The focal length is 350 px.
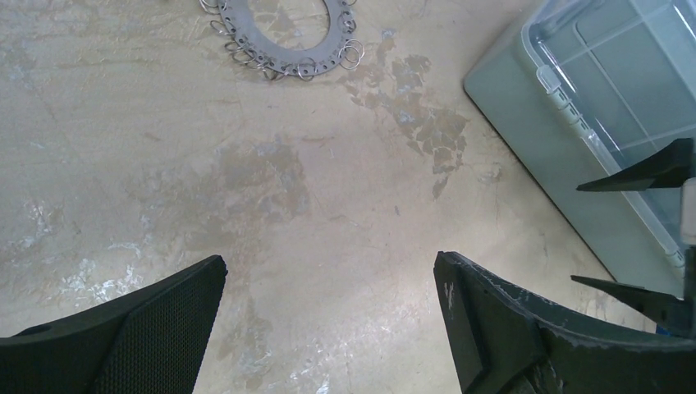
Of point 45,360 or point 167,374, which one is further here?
point 167,374

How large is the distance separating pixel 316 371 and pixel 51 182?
0.259 m

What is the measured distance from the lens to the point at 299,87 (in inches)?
13.83

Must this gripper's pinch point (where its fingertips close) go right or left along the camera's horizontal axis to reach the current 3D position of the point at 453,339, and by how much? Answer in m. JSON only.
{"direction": "right", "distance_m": 0.044}

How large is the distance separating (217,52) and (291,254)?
0.197 metres

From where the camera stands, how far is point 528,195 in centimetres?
47.2

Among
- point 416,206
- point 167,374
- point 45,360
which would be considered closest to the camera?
point 45,360

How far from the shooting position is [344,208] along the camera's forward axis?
0.352 m

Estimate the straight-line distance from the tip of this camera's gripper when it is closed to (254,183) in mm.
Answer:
192

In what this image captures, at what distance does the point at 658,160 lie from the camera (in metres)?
0.279

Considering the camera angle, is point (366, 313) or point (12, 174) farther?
point (366, 313)

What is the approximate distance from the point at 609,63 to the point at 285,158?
460mm

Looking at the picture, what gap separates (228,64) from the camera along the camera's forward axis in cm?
32.4

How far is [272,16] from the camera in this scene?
1.148ft

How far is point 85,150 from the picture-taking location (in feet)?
0.876

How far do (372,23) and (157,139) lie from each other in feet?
0.867

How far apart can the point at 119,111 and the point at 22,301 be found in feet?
0.498

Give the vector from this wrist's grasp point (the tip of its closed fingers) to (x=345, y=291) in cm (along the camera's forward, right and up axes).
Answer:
(19.1, 0.0, -6.4)

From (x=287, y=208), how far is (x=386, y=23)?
0.827ft

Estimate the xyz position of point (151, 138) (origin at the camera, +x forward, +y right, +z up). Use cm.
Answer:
(28.8, -16.6, 5.1)

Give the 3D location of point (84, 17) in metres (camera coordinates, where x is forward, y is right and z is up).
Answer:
(0.280, -0.216, 0.146)

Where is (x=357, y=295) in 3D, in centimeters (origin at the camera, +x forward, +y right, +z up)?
(34.5, 0.4, -9.4)

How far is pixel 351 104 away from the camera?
0.374m

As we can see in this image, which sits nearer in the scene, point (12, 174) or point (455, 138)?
point (12, 174)

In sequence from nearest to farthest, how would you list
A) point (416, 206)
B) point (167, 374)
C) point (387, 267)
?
point (167, 374) → point (387, 267) → point (416, 206)

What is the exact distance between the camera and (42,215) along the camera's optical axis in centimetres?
25.0

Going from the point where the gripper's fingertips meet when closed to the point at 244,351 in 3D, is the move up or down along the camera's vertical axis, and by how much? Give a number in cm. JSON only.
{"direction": "down", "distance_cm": 10.3}
